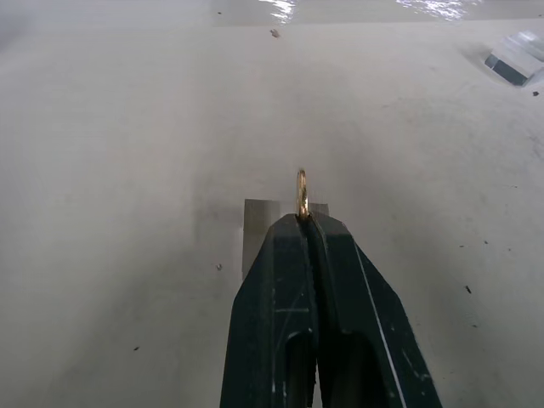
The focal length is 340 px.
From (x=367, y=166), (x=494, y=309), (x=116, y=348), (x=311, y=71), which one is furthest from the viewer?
(x=311, y=71)

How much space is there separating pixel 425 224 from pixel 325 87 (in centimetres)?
9.4

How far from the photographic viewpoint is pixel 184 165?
5.45 inches

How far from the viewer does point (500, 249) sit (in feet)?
0.442

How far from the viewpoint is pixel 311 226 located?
0.085 meters

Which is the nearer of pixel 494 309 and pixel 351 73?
pixel 494 309

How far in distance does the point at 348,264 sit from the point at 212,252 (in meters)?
0.061

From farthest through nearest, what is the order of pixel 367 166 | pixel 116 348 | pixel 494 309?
pixel 367 166, pixel 494 309, pixel 116 348

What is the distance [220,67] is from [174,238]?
0.109 meters

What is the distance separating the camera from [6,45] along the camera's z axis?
6.68 inches

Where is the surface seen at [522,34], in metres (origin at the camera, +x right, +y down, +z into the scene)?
(0.165, -0.114, 0.220)

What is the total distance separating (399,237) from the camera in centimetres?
13.1

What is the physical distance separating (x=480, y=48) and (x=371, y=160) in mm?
166

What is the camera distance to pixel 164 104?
159 mm

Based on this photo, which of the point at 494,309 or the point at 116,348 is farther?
the point at 494,309

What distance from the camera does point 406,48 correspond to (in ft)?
0.739

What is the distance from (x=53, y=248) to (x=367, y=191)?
0.392 feet

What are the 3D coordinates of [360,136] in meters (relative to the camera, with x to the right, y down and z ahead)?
(0.043, -0.034, 0.165)

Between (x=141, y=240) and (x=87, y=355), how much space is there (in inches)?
1.51

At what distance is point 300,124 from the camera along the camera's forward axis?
0.164 meters

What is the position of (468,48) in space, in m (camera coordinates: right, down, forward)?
(0.141, -0.114, 0.239)

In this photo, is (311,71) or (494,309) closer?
(494,309)

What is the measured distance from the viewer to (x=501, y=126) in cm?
18.8
